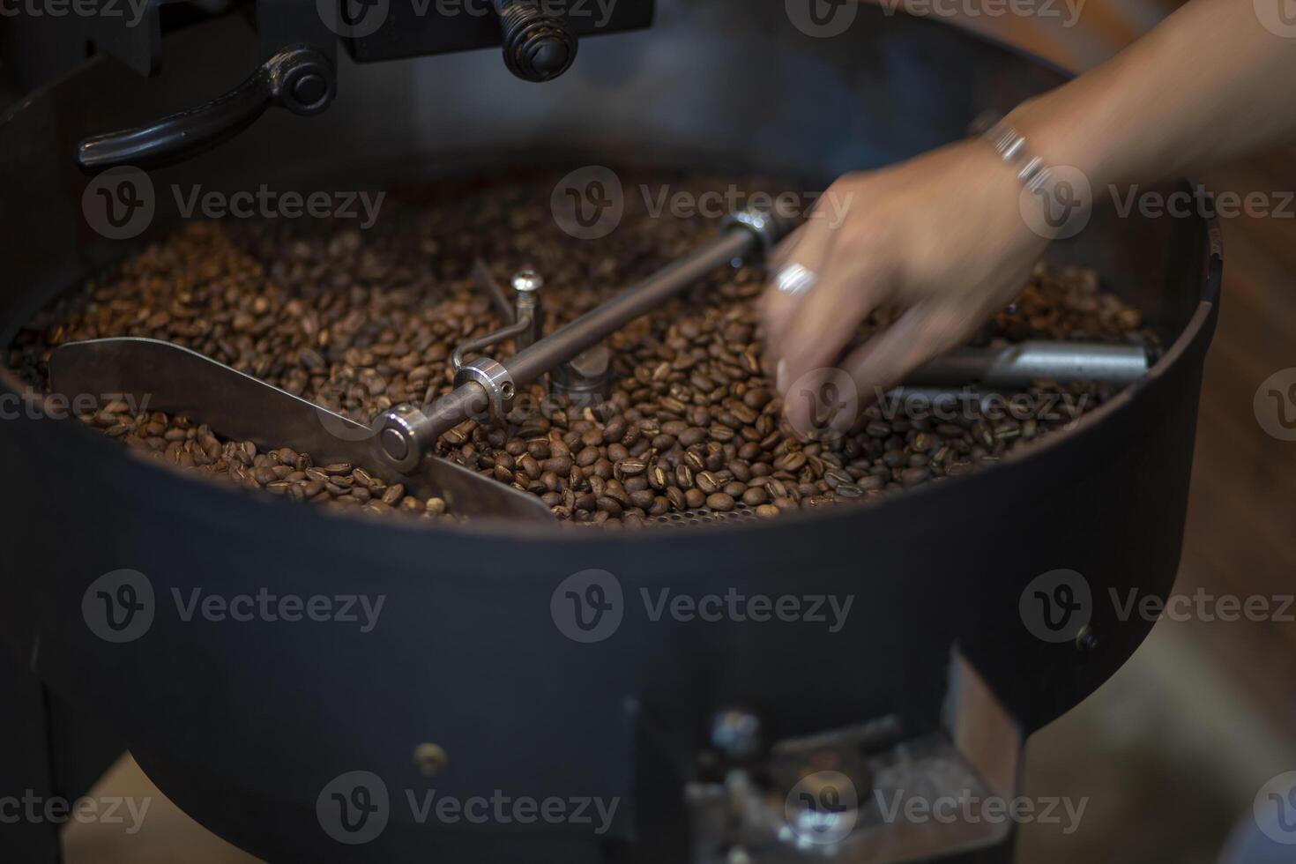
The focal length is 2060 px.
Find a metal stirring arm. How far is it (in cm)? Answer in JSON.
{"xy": [264, 419], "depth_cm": 86.1}
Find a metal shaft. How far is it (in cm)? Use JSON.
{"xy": [586, 331], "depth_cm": 88.9}
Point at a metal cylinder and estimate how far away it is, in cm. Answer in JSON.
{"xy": [1034, 366], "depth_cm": 92.7}
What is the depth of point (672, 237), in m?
1.08
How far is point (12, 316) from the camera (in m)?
0.95
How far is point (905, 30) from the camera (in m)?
1.06
